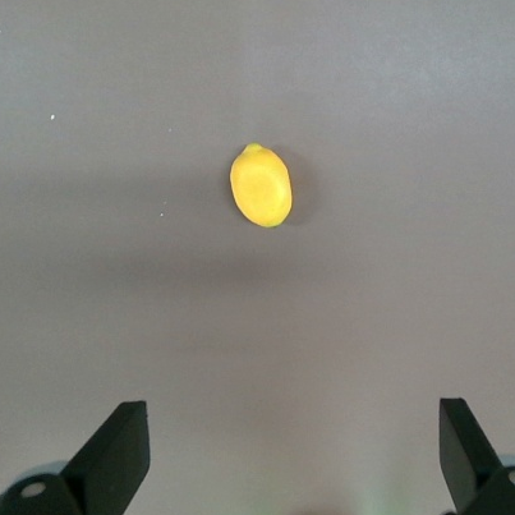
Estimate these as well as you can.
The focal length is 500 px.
The real-world width of the lemon located at (260,174) is close to 6.1 cm.
The depth of the lemon located at (260,174) is 50.7 cm.
